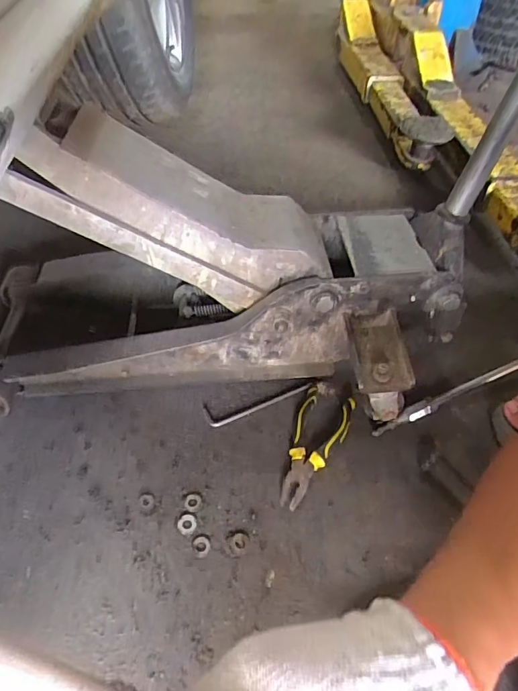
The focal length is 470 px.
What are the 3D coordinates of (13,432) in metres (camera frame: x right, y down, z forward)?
(-0.362, 0.128, 0.688)

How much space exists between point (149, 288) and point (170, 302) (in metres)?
0.052

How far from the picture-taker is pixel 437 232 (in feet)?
2.180

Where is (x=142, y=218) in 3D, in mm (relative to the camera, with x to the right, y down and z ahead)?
(-143, -156, 575)

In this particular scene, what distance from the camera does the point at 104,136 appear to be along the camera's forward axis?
0.552 meters

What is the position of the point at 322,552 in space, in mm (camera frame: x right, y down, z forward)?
(80, 263, 593)

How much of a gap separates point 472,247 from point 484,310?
15.6 centimetres

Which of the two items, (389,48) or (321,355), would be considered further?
(389,48)

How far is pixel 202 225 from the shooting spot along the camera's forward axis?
576 millimetres

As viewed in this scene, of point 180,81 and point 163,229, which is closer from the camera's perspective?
point 163,229

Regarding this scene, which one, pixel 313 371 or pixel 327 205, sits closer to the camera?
pixel 313 371

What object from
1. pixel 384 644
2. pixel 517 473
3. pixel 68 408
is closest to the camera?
pixel 384 644

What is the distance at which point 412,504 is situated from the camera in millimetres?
635

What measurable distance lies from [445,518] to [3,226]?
0.916 metres

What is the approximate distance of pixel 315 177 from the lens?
1197 millimetres

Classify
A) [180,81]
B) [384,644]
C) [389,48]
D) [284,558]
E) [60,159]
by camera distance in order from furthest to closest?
1. [389,48]
2. [180,81]
3. [284,558]
4. [60,159]
5. [384,644]

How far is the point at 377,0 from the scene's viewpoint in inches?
53.65

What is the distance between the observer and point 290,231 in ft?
2.063

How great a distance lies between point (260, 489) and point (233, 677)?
454 millimetres

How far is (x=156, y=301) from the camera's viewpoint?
86.9cm

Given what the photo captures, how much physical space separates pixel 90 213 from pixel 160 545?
41.1cm

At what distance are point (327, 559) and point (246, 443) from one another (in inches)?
7.34

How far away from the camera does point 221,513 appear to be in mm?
602
